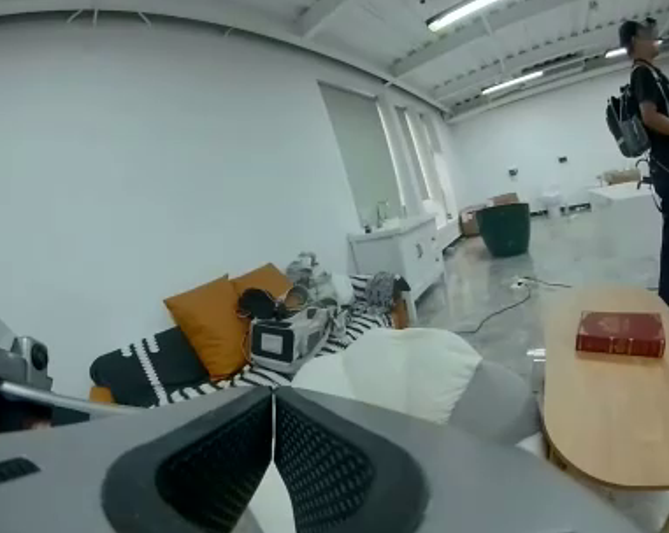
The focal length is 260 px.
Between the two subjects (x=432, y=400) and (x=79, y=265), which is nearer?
(x=432, y=400)

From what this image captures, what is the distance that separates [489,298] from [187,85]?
2.914 meters

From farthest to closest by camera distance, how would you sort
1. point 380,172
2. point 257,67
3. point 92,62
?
point 380,172 → point 257,67 → point 92,62

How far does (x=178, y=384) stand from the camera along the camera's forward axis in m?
1.098

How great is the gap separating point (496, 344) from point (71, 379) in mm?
2385

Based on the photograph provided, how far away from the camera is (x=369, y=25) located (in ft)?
7.490

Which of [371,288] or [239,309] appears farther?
[371,288]

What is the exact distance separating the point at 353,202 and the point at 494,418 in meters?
2.153

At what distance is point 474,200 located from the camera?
5351 millimetres

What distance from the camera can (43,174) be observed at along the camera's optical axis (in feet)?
2.443

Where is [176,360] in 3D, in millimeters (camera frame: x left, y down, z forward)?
(772, 487, 1133)

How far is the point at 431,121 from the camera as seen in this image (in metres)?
4.855

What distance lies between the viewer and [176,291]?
1254 millimetres

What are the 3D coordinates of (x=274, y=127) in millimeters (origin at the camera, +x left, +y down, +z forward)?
(436, -1101, 1879)

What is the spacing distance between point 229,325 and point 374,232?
148.7 centimetres

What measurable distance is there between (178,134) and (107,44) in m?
0.802

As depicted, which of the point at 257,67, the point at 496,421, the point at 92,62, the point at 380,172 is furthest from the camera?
the point at 380,172

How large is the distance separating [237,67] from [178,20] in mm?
610

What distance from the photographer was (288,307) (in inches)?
56.95

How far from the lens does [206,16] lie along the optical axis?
1.289m

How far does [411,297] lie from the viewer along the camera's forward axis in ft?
7.346

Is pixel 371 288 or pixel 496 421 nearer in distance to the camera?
pixel 496 421

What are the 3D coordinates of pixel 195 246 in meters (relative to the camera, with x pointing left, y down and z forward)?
(0.782, -0.113, 1.357)
